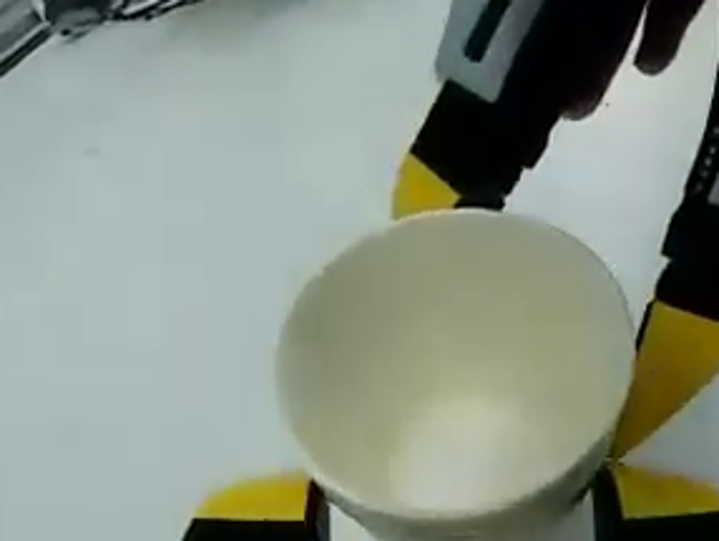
Input: Could you check which is nearer to the camera, pixel column 8, row 132 or the white table at pixel column 71, row 328?
(A) pixel column 8, row 132 (B) the white table at pixel column 71, row 328
Output: B
Input: How far away from the viewer does pixel column 227, row 371 sit?
(A) 21.8 inches (B) 10.5 inches (C) 5.0 inches
Output: B
Input: Which of pixel column 451, row 534 and pixel column 680, row 154 is at the front, depth-wise?
(A) pixel column 680, row 154 (B) pixel column 451, row 534
Output: B
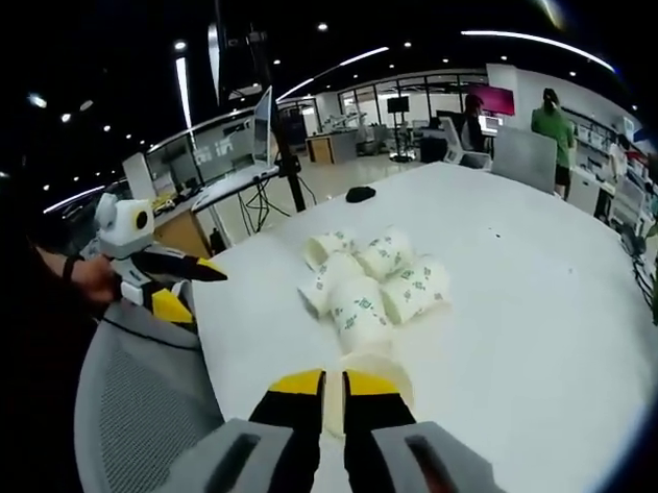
Input: Could you check which is nearer to the camera, pixel column 471, row 348 or pixel column 164, row 169?
(A) pixel column 164, row 169 (B) pixel column 471, row 348
Output: B
Input: How far away from the viewer does pixel column 161, row 142 sit?
(A) 448.6 inches (B) 160.4 inches (C) 268.2 inches
Output: B
Input: Which of pixel column 275, row 205 and pixel column 187, row 223 is at the front, depth-wise?
(A) pixel column 275, row 205 (B) pixel column 187, row 223
Output: B
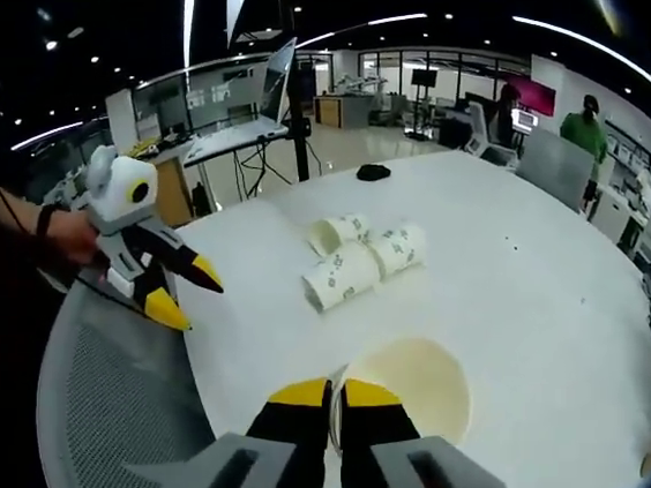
Input: Could you check which is nearer to the camera, pixel column 492, row 144 or pixel column 474, row 390?
(A) pixel column 474, row 390 (B) pixel column 492, row 144
Output: A
Input: How far away from the viewer does pixel column 165, row 197 sit?
(A) 128.7 inches (B) 59.8 inches
Output: B
Input: Which of pixel column 315, row 397 and pixel column 419, row 135 is at the front, depth-wise?
(A) pixel column 315, row 397 (B) pixel column 419, row 135
Output: A
